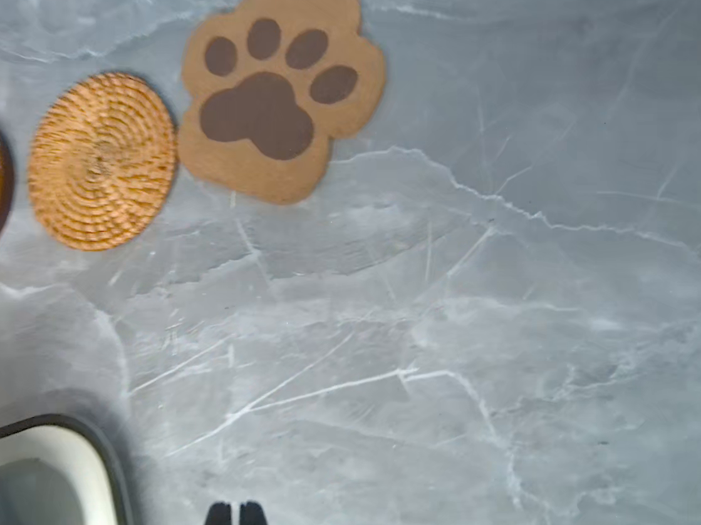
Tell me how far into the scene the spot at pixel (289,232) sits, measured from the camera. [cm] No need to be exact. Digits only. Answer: 23
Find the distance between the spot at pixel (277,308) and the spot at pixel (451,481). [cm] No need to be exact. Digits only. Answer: 11
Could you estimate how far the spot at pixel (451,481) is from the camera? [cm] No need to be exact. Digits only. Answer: 21
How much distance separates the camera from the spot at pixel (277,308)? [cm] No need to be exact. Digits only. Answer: 22
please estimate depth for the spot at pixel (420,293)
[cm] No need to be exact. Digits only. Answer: 22
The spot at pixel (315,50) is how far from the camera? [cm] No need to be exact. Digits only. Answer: 24
